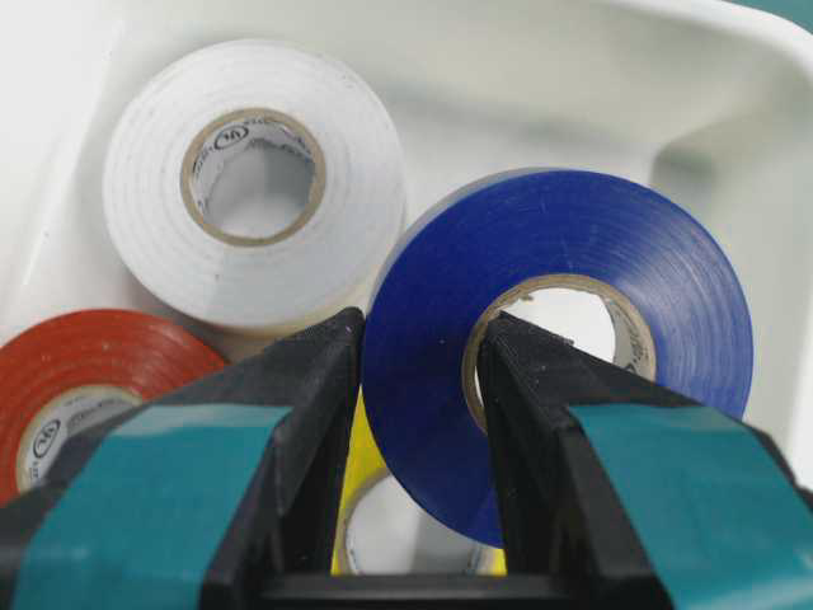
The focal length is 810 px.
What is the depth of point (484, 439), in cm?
13.7
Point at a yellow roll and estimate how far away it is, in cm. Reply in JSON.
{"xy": [365, 478], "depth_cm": 18.9}
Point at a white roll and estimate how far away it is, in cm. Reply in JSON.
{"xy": [153, 216], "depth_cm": 20.1}
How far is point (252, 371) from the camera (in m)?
0.122
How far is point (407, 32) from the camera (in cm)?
21.7
